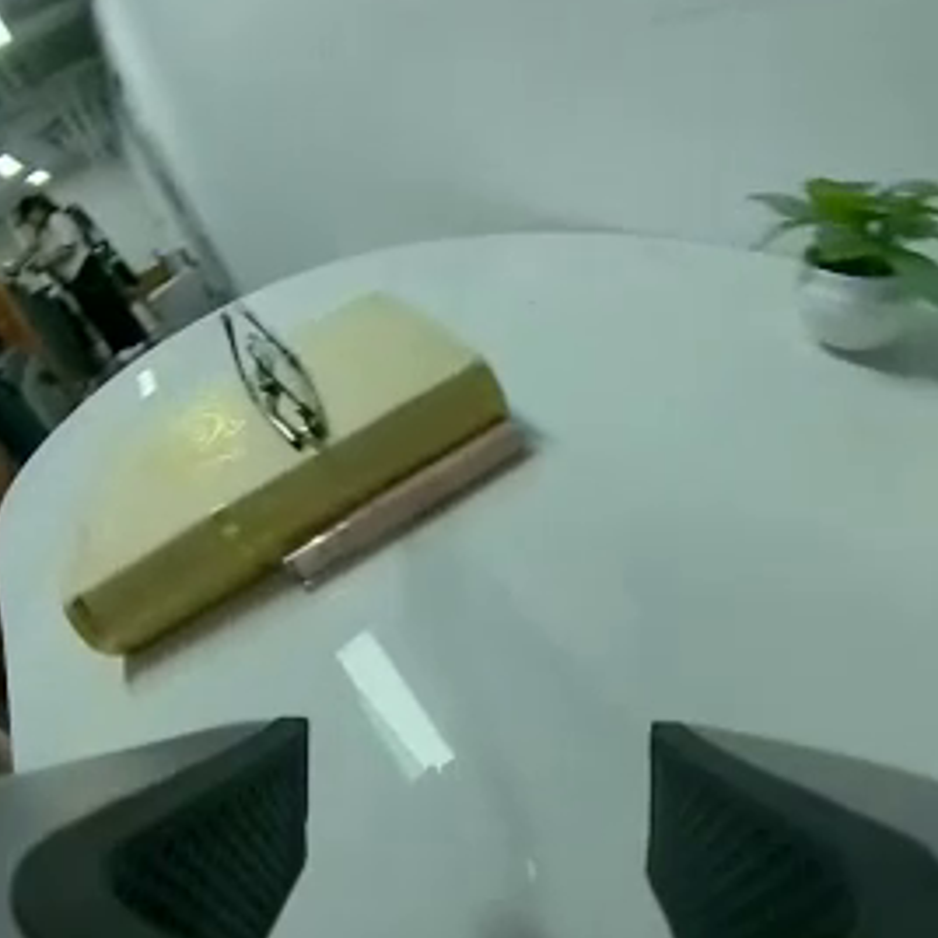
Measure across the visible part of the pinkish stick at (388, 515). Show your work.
Real span ≈ 12.4 cm
Opposite edges: (293, 575), (524, 430)
Span in the image = √((524 - 293)² + (575 - 430)²) = 273 px
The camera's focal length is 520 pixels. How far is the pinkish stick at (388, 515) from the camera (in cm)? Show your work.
Distance = focal length × real span / span in the image = 520 × 12.4 / 273 = 23.6 cm
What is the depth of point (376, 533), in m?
0.23
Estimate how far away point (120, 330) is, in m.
3.37
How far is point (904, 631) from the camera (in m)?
0.13
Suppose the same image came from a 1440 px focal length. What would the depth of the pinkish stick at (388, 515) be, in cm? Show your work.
Distance = focal length × real span / span in the image = 1440 × 12.4 / 273 = 65.4 cm
